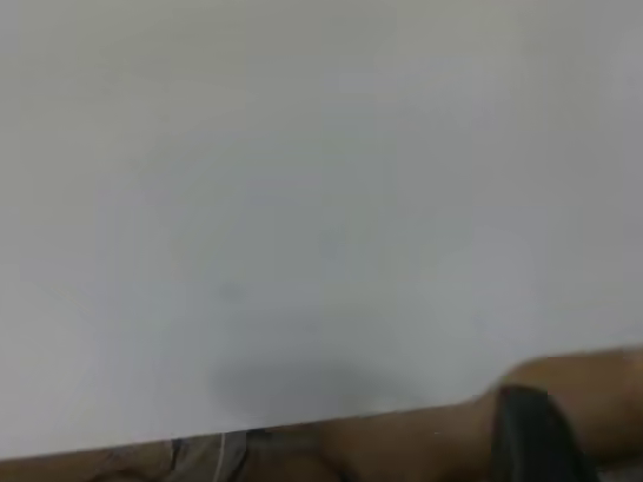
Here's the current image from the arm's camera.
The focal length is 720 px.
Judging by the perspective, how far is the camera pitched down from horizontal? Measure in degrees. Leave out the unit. 82
